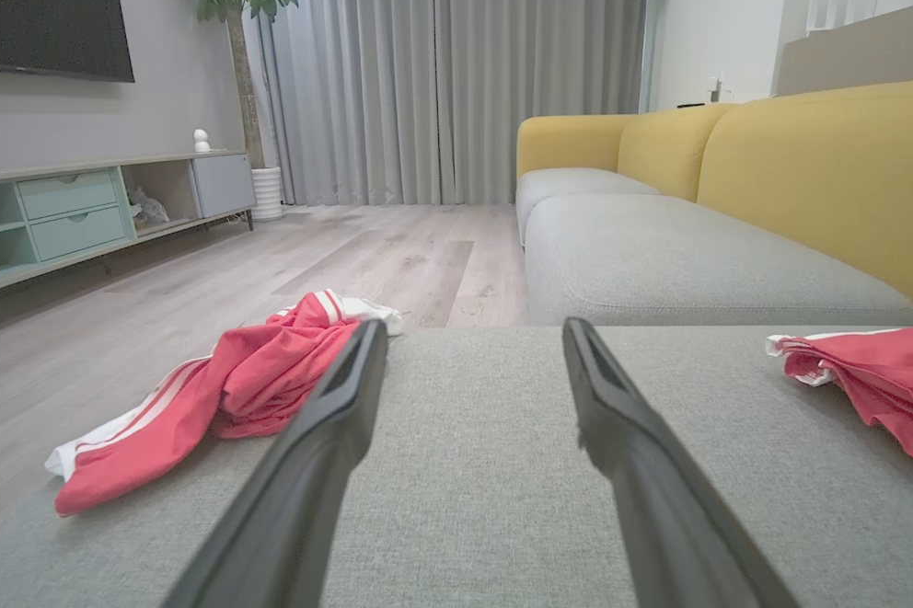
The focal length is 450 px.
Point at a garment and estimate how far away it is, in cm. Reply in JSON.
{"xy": [233, 393], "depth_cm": 29.7}
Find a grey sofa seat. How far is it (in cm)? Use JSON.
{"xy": [638, 259], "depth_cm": 78.8}
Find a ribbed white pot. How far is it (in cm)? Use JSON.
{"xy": [265, 177], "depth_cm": 303.4}
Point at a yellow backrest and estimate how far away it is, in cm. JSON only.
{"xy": [899, 174], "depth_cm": 75.4}
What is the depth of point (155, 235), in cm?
208.4
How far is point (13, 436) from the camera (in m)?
0.92
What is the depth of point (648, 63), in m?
3.19
